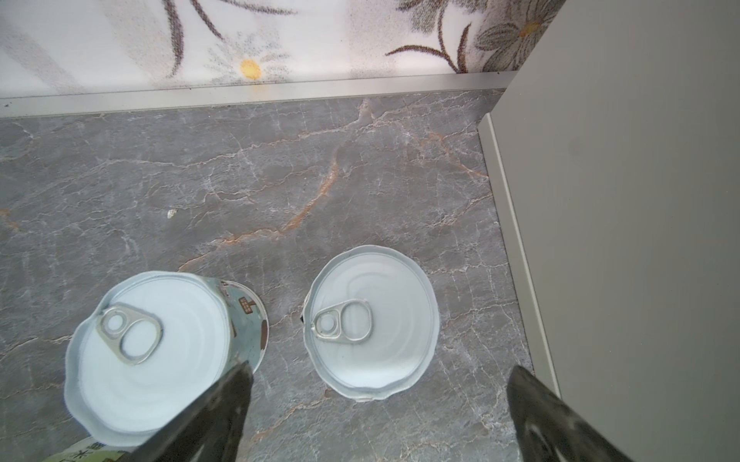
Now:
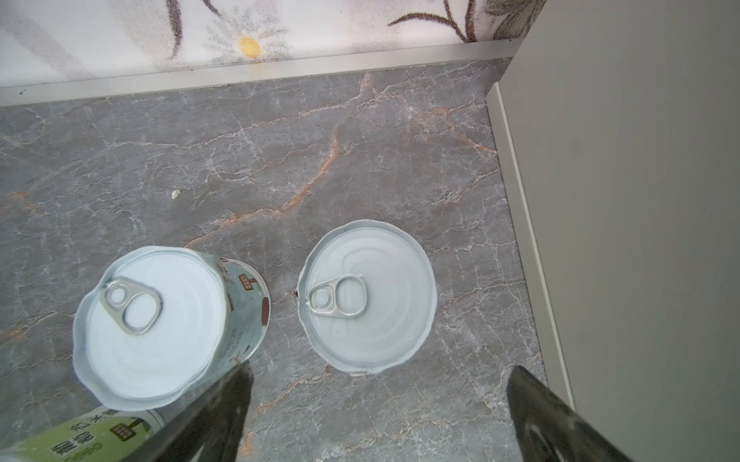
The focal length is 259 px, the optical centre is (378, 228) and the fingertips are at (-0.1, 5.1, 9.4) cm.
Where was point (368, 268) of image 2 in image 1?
[372, 293]
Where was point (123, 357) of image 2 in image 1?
[118, 388]
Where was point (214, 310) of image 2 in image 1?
[217, 336]
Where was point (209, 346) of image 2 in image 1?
[211, 375]
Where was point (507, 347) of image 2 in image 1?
[502, 367]
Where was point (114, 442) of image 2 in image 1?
out of view
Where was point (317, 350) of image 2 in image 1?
[321, 375]
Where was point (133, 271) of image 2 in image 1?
[132, 296]
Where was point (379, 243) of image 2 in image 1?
[383, 267]
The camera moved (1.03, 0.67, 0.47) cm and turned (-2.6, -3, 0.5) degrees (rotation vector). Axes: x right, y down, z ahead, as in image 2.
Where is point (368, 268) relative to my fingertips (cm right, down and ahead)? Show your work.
In image 1: (372, 293)
Lens distortion: small
Without the rotation = (372, 293) rotated by (2.6, 3, -0.5) degrees = (386, 281)
Disparity in x = 386 - 368 = 18 px
Pixels from centre = 386 - 378 = 8 px
Depth = (focal length * move right - pixels from centre * move ahead) / disparity = (259 * 1.03 - 8 * 0.47) / 18 = (266.77 - 3.76) / 18 = 263.01 / 18 = 14.6 cm
Right of the camera: about -0.6 cm
Down from the camera: about 2.1 cm
From the fingertips = (right, down, depth) - fingertips = (-0.6, 2.1, 14.6) - (-0.1, 5.1, 9.4) = (-0.5, -3.0, 5.2) cm
Between the fingers? no
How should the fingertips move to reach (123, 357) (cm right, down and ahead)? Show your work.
In image 1: (118, 388)
Lens distortion: small
Without the rotation = (118, 388) rotated by (2.6, 3, -0.5) degrees = (151, 367)
Disparity in x = 151 - 123 = 28 px
Pixels from centre = 151 - 378 = -227 px
Depth = (focal length * move right - pixels from centre * move ahead) / disparity = (259 * 1.03 - (-227) * 0.47) / 28 = (266.77 - (-106.69)) / 28 = 373.46 / 28 = 13.3 cm
Right of the camera: about -13.2 cm
Down from the camera: about 6.3 cm
From the fingertips = (right, down, depth) - fingertips = (-13.2, 6.3, 13.3) - (-0.1, 5.1, 9.4) = (-13.1, 1.2, 3.9) cm
Between the fingers? no
